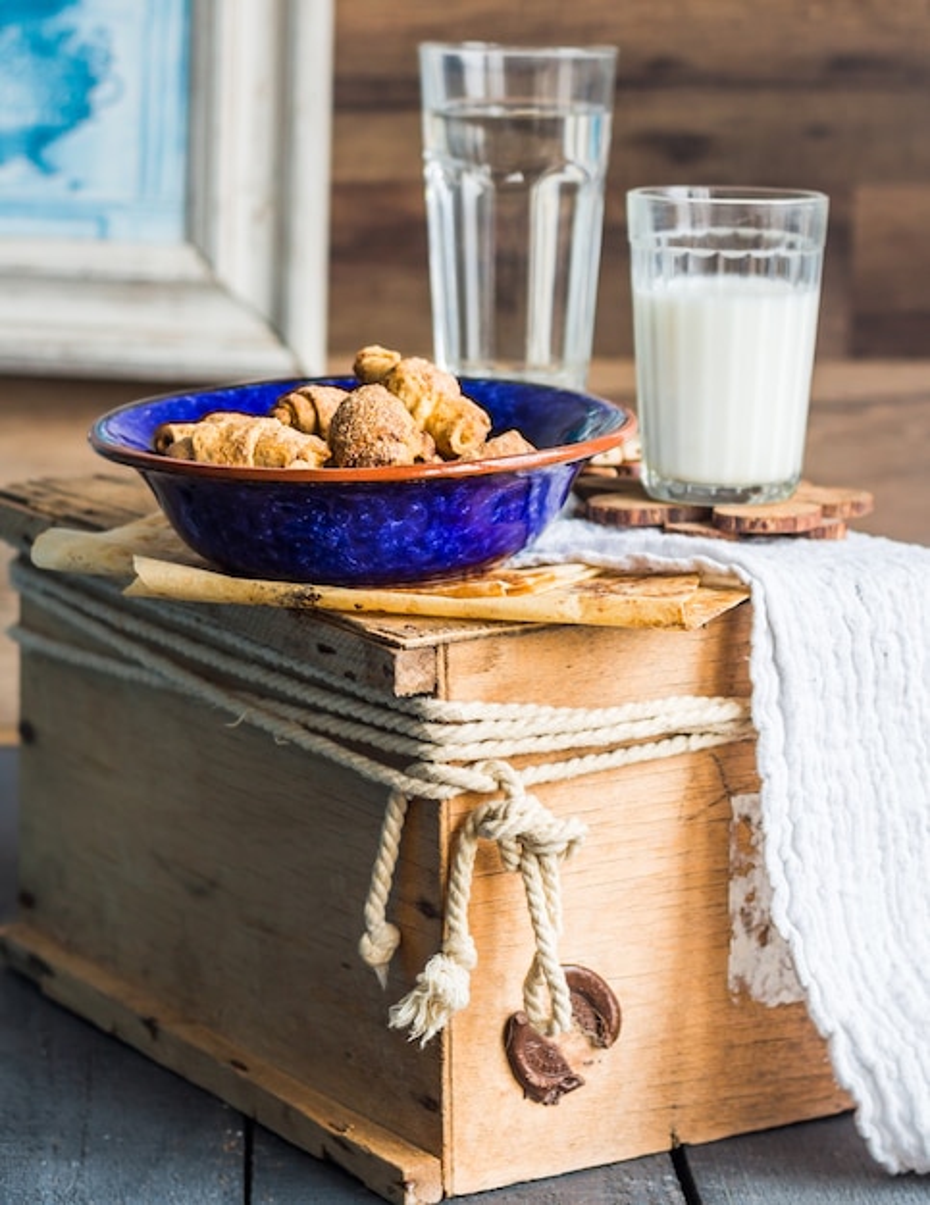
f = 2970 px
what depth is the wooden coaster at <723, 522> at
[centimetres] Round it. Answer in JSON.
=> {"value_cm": 108}
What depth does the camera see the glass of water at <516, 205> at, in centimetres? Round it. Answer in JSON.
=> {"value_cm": 119}
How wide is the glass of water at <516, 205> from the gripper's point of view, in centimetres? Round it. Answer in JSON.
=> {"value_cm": 7}
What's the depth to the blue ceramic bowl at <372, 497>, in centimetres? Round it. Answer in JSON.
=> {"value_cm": 97}
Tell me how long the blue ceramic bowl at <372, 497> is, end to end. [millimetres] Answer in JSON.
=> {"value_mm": 175}
